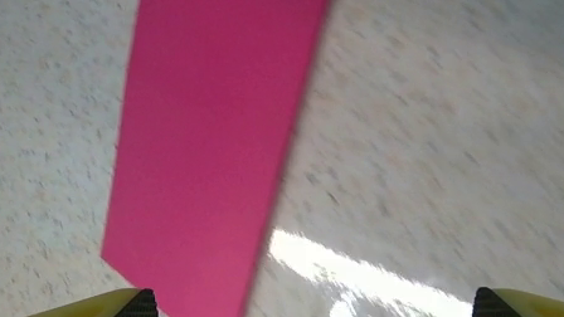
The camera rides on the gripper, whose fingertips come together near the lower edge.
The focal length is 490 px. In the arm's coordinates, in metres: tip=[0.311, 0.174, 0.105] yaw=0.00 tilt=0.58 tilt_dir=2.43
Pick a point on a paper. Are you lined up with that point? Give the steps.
Paper: pixel (224, 101)
Where the gripper would land: (432, 203)
Error right in the image ≈ -0.091 m
Error up in the image ≈ 0.037 m
Image right, in the arm's axes = (cos(yaw), sin(yaw)) = (cos(0.00), sin(0.00)) = (1.000, 0.000)
Image up, in the arm's axes = (-sin(yaw), cos(yaw)) = (0.000, 1.000)
Move = error right × image right + error up × image up = -0.091 × (1.000, 0.000) + 0.037 × (0.000, 1.000) = (-0.091, 0.037) m
Goal = tip + move = (0.311, 0.174) + (-0.091, 0.037) = (0.220, 0.211) m
Length of the move = √((-0.091)² + 0.037²) = 0.098 m
Lined up (within 0.02 m)? 0.098 ≥ 0.02, so no
